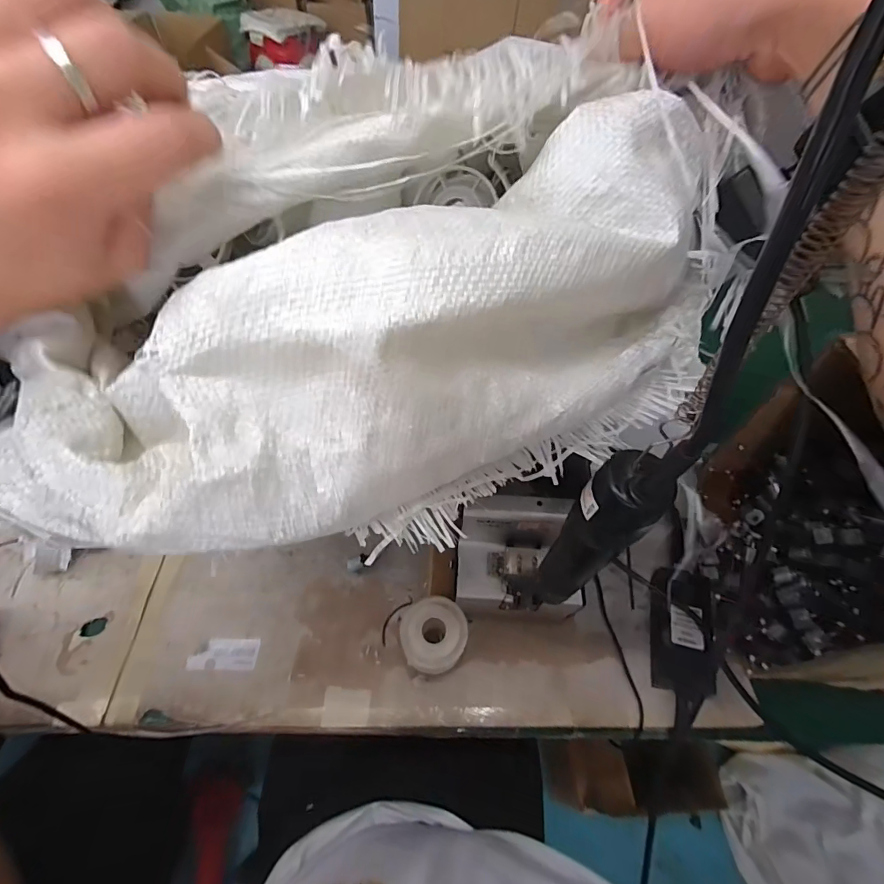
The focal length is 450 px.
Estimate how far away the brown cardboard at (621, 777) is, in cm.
83.4
